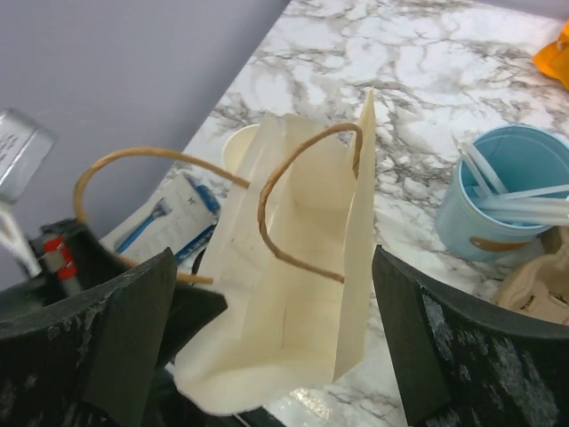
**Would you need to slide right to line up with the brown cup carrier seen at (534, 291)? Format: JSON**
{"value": true}

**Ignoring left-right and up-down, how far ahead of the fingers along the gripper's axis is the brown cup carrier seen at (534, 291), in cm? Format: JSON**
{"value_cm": 9.7}

